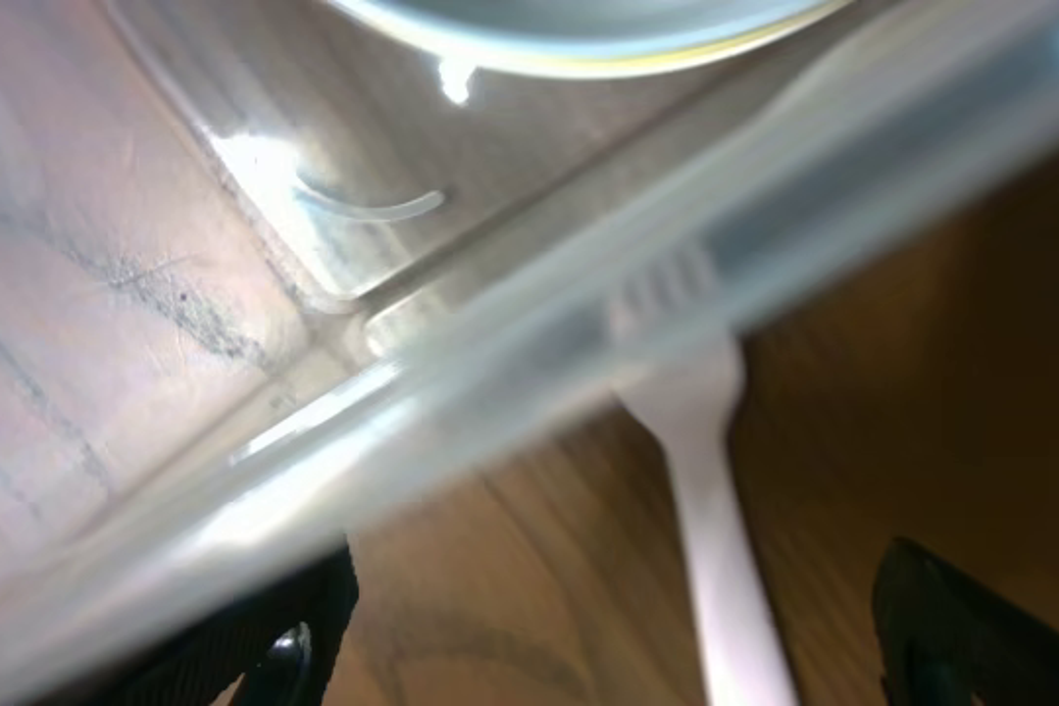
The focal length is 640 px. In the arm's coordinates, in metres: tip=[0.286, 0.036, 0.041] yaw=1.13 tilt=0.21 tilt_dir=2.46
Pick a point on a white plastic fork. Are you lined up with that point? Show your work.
White plastic fork: at (681, 389)
Spot straight below the gripper: (593, 449)
Gap right in the image: about 0.020 m
Gap up in the image: about 0.015 m
Image right, in the arm's axes = (cos(yaw), sin(yaw)) = (cos(1.13), sin(1.13)) = (0.427, 0.904)
Image up, in the arm's axes = (-sin(yaw), cos(yaw)) = (-0.904, 0.427)
Move = gap right * image right + gap up * image up = 0.020 * (0.427, 0.904) + 0.015 * (-0.904, 0.427) = (-0.005, 0.024) m
Goal = tip + move = (0.286, 0.036) + (-0.005, 0.024) = (0.281, 0.060) m
Length of the move = sqrt((-0.005)^2 + 0.024^2) = 0.025 m
Lined up (within 0.02 m)? 0.025 >= 0.02, so no
